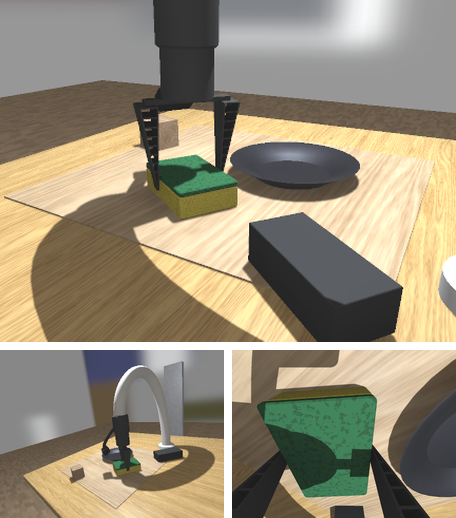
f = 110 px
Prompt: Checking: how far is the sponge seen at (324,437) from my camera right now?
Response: ~7.6 centimetres.

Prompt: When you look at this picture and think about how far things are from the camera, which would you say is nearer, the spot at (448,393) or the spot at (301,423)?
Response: The spot at (301,423).

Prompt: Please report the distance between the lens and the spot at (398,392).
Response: ~9.0 centimetres.

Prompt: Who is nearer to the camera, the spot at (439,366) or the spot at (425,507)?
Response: The spot at (439,366).

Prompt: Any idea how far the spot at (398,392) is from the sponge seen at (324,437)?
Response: ~7.3 centimetres.

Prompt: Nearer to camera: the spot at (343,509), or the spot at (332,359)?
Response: The spot at (332,359).

